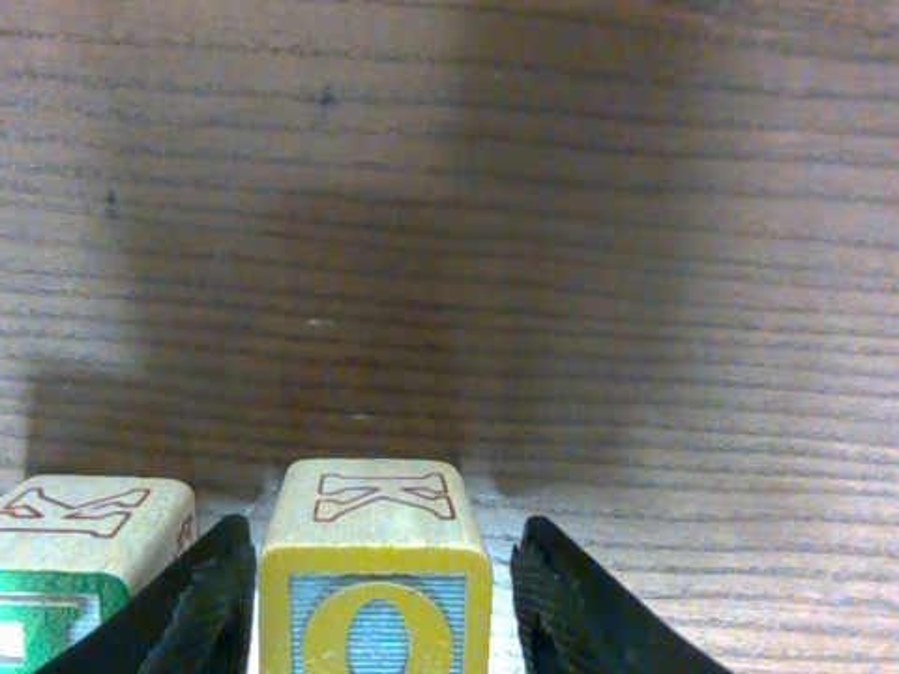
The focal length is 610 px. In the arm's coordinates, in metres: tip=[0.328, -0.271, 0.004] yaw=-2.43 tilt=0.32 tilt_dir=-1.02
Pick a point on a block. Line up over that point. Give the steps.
Block: pixel (377, 564)
Spot straight below the gripper: (373, 552)
Gap right in the image ≈ 0.000 m
Gap up in the image ≈ 0.008 m
Image right, in the arm's axes = (cos(yaw), sin(yaw)) = (cos(-2.43), sin(-2.43)) = (-0.757, -0.653)
Image up, in the arm's axes = (-sin(yaw), cos(yaw)) = (0.653, -0.757)
Move = gap right * image right + gap up * image up = 0.000 * (-0.757, -0.653) + 0.008 * (0.653, -0.757) = (0.005, -0.006) m
New position = tip + move = (0.328, -0.271) + (0.005, -0.006) = (0.333, -0.277) m
Distance to move = sqrt(0.005^2 + (-0.006)^2) = 0.008 m
Lined up to begin with (within 0.02 m)? 0.008 < 0.02, so yes
